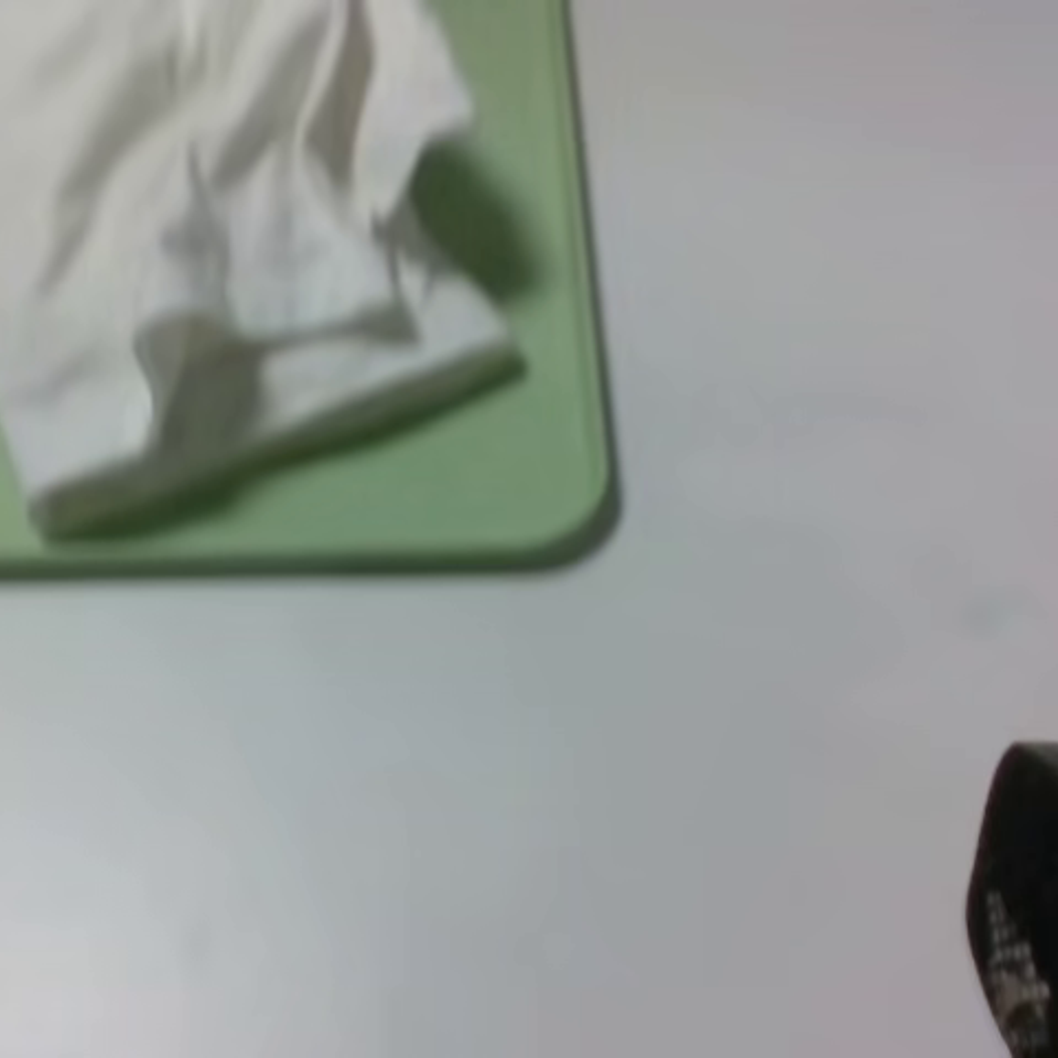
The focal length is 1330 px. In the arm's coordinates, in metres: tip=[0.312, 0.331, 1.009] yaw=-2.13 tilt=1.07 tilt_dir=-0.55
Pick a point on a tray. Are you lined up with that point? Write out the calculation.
Tray: pixel (545, 474)
Spot straight below the gripper: below the picture
Error right in the picture ≈ 0.045 m
Error up in the picture ≈ 0.202 m
Picture right, in the arm's axes = (cos(yaw), sin(yaw)) = (cos(-2.13), sin(-2.13)) = (-0.531, -0.848)
Picture up, in the arm's axes = (-sin(yaw), cos(yaw)) = (0.848, -0.531)
Move = error right × picture right + error up × picture up = 0.045 × (-0.531, -0.848) + 0.202 × (0.848, -0.531) = (0.147, -0.145) m
Goal = tip + move = (0.312, 0.331) + (0.147, -0.145) = (0.459, 0.186) m
Distance to move = √(0.147² + (-0.145)²) = 0.206 m
Lined up (within 0.02 m)? 0.206 ≥ 0.02, so no
